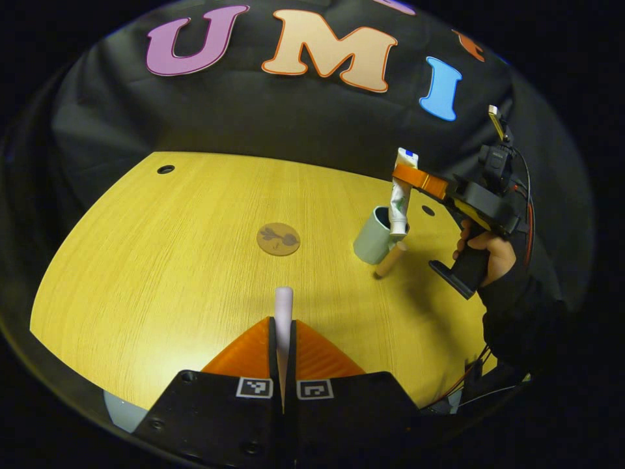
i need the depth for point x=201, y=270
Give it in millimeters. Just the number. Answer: 298
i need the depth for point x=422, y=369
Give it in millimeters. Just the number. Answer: 260
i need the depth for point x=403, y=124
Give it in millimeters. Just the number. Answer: 534
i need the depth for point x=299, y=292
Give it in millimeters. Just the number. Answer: 323
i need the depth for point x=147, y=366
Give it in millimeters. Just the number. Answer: 157
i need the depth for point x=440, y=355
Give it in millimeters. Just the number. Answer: 283
